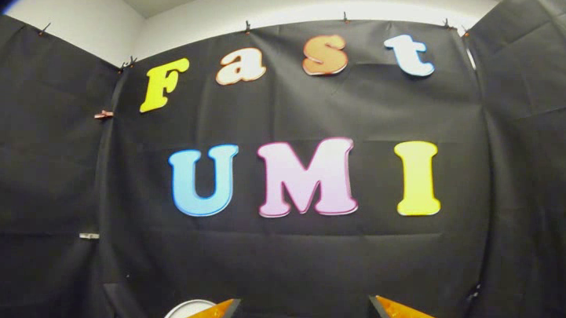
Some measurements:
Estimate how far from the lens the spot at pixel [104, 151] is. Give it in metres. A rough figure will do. Around 1.12 m
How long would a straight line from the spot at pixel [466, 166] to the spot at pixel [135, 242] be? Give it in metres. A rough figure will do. Around 1.45 m
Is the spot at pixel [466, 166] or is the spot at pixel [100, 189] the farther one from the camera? The spot at pixel [100, 189]
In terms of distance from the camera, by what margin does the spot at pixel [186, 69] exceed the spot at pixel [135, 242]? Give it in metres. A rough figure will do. Around 0.26 m
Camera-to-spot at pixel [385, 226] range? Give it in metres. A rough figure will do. Around 0.81 m
